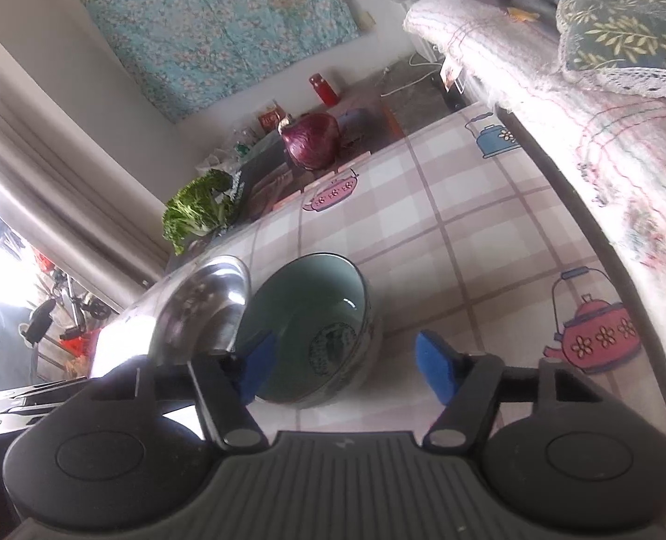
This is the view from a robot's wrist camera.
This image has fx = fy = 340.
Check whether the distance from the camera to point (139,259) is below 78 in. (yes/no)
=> yes
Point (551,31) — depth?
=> 25.1 cm
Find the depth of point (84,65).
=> 126.5 cm
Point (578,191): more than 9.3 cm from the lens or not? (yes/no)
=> yes
